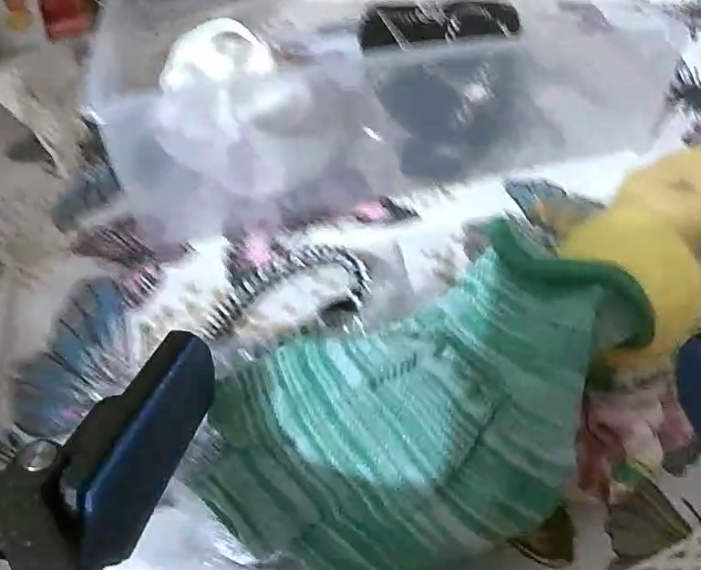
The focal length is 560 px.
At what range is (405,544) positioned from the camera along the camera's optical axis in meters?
0.115

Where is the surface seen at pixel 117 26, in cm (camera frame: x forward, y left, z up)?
(21.6, 10.9, 10.8)

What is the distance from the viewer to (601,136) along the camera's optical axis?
0.775ft

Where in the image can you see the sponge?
(692, 182)

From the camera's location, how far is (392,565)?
117 mm

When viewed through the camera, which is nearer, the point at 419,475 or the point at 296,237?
the point at 419,475

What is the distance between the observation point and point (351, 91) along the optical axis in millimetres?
184

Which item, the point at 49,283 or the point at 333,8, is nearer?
the point at 49,283

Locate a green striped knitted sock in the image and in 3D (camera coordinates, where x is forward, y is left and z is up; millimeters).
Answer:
[408, 447], at (117, -11, -35)

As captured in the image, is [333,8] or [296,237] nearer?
[296,237]

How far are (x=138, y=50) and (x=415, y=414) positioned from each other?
278 mm

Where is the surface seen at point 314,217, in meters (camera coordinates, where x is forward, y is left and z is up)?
(0.224, 0.014, 0.027)

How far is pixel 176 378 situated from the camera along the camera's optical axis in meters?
0.102

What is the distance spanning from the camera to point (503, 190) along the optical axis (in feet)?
0.762

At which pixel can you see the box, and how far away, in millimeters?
(354, 64), 174 millimeters

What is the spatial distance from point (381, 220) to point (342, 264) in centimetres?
2.7

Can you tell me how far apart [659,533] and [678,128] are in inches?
8.94

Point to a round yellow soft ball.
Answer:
[645,264]

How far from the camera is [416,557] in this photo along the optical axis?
116 millimetres

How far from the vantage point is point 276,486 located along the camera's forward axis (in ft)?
0.394

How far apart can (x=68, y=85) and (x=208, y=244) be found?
125 mm
